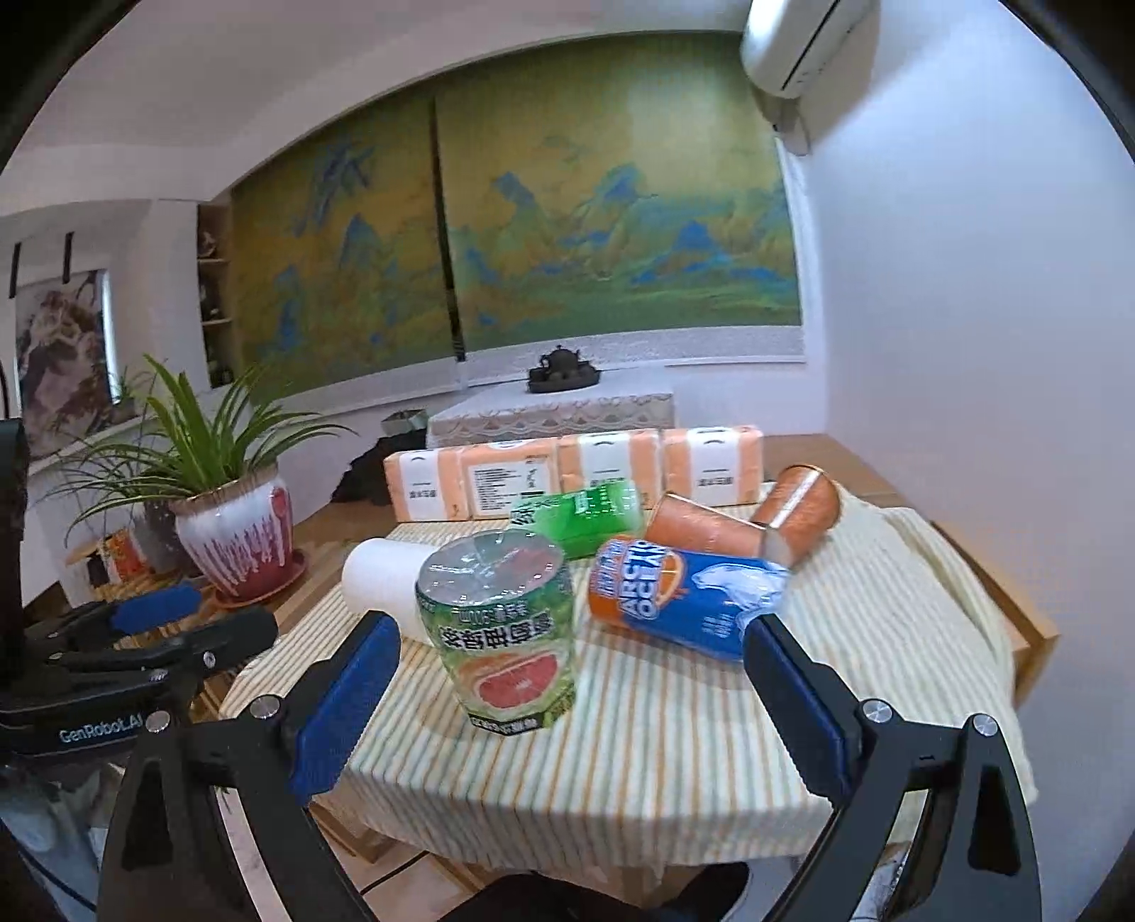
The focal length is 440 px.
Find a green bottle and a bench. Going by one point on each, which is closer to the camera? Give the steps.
Green bottle: pixel (582, 518), depth ≈ 38.1 cm
Bench: pixel (887, 681), depth ≈ 19.9 cm
Comparison: 19.9 < 38.1
Answer: bench
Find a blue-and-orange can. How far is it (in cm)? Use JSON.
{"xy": [685, 596], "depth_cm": 24.9}
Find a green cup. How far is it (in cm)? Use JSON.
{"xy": [501, 639], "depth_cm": 19.8}
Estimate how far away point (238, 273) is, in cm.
180.8
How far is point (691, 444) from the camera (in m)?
0.451
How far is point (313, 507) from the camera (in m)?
2.275
